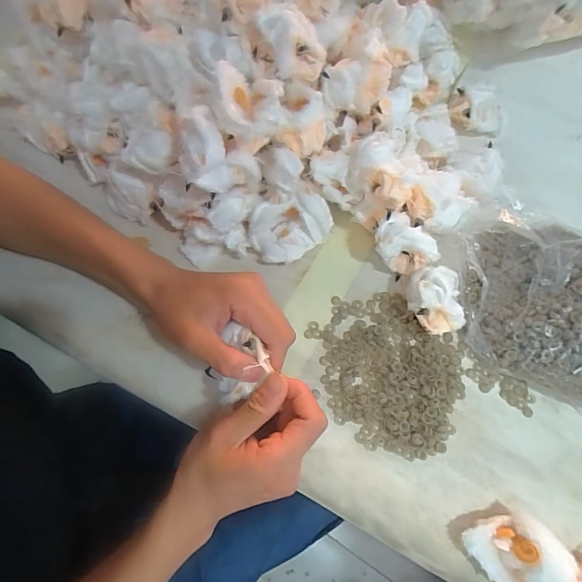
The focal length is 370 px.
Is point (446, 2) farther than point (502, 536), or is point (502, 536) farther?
point (446, 2)

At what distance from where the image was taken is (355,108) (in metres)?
0.332

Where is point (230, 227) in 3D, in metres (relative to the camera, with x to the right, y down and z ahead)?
(-0.057, -0.059, 0.345)

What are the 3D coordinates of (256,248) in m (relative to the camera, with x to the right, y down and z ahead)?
(-0.033, -0.041, 0.358)

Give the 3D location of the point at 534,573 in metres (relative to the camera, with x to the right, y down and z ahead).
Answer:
(0.173, 0.201, 0.263)

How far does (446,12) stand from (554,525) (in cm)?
51.7

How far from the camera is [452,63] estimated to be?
409 millimetres

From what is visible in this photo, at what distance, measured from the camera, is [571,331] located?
1.017 feet

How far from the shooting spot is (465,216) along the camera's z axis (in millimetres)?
340

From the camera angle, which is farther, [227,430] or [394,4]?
[394,4]

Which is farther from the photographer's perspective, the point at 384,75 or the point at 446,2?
the point at 446,2

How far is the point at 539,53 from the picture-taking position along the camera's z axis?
1.447 ft

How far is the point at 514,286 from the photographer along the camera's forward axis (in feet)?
1.108

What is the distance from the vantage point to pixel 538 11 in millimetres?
376

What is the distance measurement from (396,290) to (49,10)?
0.415 metres

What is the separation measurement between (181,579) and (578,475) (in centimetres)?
39.6

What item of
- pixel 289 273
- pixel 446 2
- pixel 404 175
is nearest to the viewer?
pixel 404 175

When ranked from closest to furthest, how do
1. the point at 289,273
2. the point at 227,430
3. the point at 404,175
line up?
the point at 227,430 → the point at 404,175 → the point at 289,273

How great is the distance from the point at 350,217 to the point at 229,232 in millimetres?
118

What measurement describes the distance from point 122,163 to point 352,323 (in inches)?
10.49

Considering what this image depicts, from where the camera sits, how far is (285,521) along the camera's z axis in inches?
17.62

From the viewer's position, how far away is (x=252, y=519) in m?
0.440

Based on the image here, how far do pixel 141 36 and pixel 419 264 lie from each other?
31.2 centimetres
